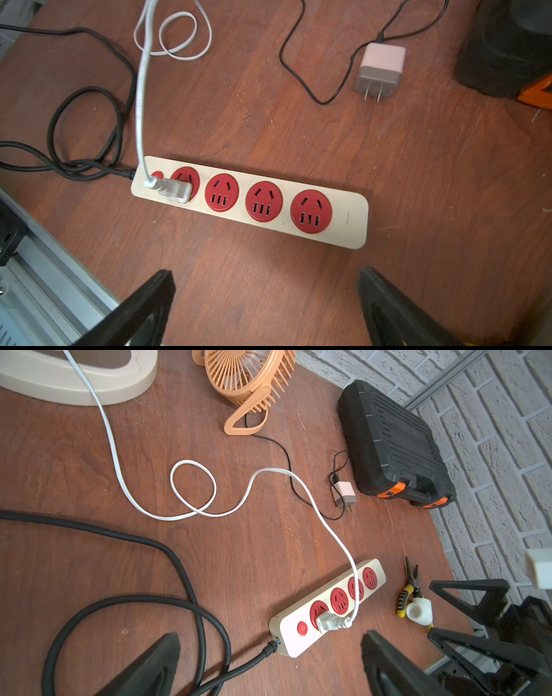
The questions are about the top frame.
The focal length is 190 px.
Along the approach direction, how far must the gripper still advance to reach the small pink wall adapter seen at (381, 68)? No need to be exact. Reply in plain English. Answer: 16 centimetres more.
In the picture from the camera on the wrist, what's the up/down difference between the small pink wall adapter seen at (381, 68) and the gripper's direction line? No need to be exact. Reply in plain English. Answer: That's 9 centimetres up, gripper frame.
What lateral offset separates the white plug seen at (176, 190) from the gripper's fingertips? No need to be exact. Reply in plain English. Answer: Around 9 centimetres to the left.
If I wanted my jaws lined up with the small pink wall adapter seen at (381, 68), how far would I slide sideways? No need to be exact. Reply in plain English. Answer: About 12 centimetres to the right.
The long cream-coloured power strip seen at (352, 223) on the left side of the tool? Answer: Nope
